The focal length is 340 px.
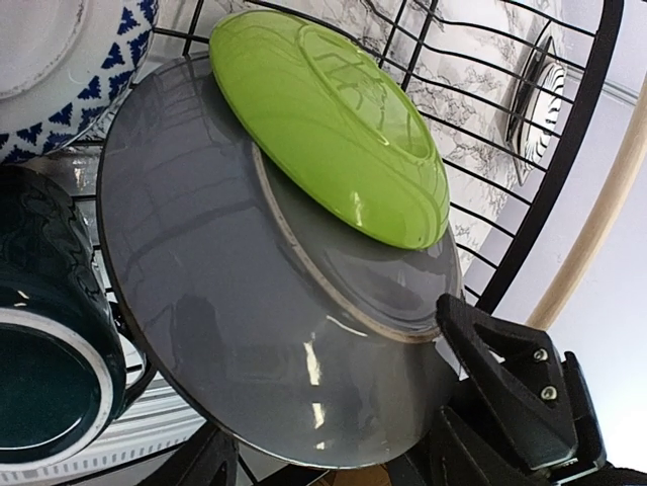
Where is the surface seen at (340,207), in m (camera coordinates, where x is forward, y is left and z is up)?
(0.105, -0.003, 0.013)

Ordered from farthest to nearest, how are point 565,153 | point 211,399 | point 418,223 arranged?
1. point 565,153
2. point 418,223
3. point 211,399

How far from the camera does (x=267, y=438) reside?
7.7 centimetres

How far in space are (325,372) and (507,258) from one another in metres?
0.186

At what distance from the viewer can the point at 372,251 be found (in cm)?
12.1

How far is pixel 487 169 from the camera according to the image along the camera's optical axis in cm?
52.1

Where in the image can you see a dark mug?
(51, 376)

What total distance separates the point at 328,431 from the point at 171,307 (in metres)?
0.055

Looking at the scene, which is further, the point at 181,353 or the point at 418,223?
the point at 418,223

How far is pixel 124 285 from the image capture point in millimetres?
74

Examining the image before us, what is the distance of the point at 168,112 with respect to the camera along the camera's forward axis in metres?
0.094

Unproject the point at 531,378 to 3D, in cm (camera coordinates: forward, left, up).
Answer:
(12.2, -8.6, -5.5)

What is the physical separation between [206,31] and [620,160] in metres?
0.258

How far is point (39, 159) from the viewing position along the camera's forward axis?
11.8 centimetres

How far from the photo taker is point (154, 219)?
0.269ft

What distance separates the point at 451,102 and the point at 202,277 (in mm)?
346

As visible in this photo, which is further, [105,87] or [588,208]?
[588,208]

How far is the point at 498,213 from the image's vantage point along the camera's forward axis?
2.362ft

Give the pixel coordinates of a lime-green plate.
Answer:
(334, 133)

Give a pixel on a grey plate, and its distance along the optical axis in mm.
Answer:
(234, 305), 85 mm
